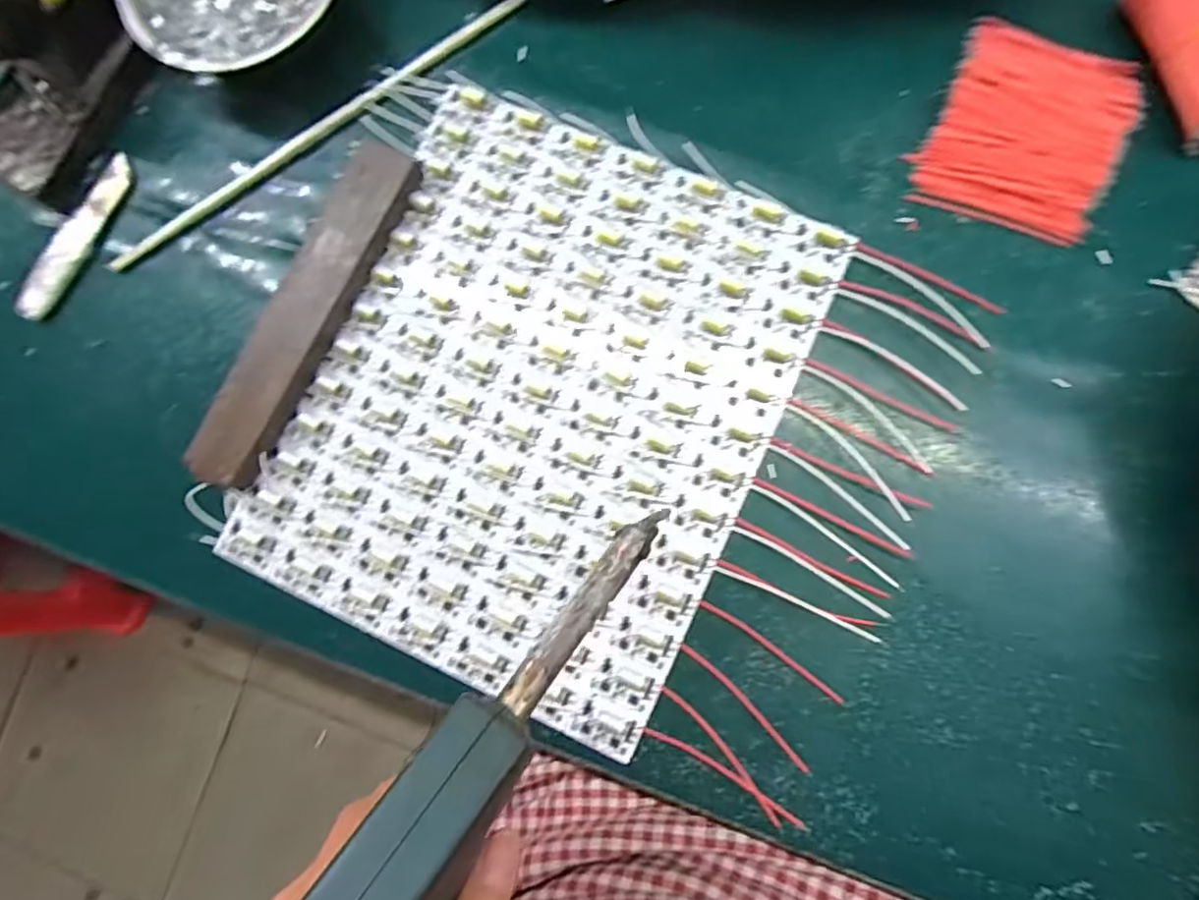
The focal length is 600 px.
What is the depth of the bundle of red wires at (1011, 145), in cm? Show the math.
Endpoints: (943, 106), (1119, 163)
Real span ≈ 9.5 cm
Span in the image = √((1119 - 943)² + (163 - 106)²) = 185 px
Depth = focal length · real span / span in the image = 600 · 9.5 / 185 = 30.8 cm
